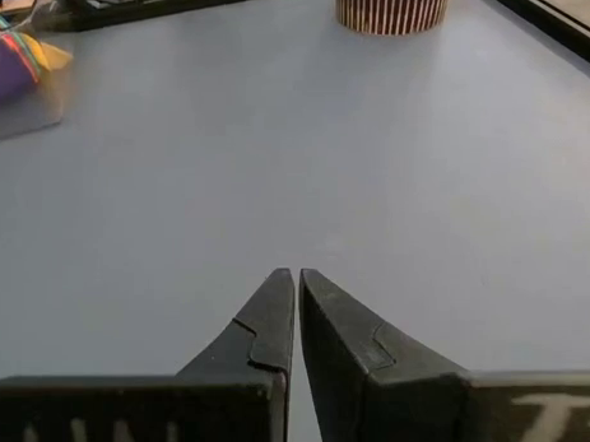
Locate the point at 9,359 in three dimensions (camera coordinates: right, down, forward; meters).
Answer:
(-0.164, 0.080, 0.227)

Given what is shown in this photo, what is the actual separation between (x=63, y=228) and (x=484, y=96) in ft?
1.176

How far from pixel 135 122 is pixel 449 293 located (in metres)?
0.303

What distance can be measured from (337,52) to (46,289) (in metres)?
0.354

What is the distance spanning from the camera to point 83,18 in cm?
52.9

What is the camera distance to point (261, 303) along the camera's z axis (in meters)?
0.085

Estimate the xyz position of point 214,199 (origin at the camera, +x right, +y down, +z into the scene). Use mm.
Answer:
(-59, -16, 307)

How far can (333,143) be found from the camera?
34.3 cm

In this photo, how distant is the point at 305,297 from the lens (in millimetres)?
94

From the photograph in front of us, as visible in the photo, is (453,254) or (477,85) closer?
(453,254)

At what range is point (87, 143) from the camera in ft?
1.200

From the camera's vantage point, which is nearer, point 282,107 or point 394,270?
point 394,270

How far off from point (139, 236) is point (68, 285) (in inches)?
2.19

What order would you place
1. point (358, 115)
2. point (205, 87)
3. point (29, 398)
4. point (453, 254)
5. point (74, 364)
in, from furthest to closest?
point (205, 87)
point (358, 115)
point (453, 254)
point (74, 364)
point (29, 398)

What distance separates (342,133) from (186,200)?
139 millimetres

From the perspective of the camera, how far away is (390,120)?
360 mm

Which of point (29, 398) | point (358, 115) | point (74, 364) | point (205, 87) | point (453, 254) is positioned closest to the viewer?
point (29, 398)

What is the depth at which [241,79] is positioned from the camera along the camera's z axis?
42.3 centimetres

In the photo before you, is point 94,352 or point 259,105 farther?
point 259,105

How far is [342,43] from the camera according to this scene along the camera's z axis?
0.459 m

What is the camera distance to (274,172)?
1.062ft

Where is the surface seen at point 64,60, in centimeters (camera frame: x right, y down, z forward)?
(-27.4, -19.1, 47.9)

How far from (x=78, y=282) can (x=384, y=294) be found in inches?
7.56
